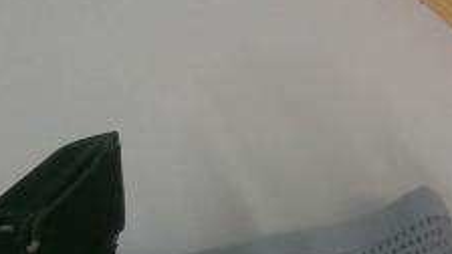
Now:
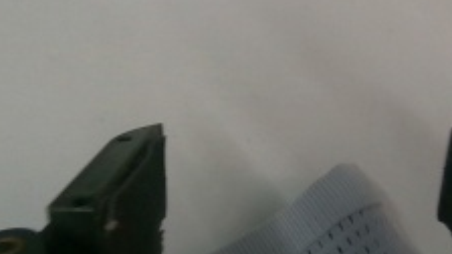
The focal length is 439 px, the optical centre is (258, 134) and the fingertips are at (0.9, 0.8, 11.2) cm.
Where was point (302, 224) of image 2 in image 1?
[348, 237]
